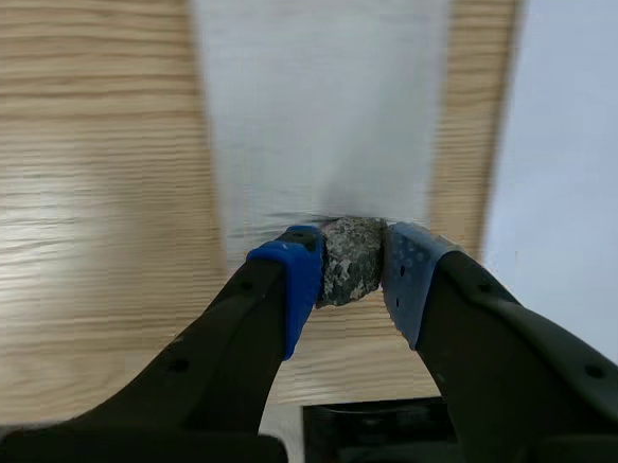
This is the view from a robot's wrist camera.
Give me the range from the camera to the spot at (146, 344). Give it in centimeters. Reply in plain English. The spot at (146, 344) sits 15.4 cm from the camera.
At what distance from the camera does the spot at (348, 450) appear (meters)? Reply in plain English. Measured from the camera, the spot at (348, 450) is 0.410 m away.
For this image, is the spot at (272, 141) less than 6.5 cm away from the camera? No
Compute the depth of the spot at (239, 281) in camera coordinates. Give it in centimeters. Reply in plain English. In this image, the depth of the spot at (239, 281) is roughly 10.7 cm.
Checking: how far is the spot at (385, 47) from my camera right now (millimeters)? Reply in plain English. The z-distance from the camera to the spot at (385, 47) is 100 mm.
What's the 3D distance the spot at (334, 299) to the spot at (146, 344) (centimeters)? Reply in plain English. Between the spot at (334, 299) and the spot at (146, 344), the distance is 7.2 cm.
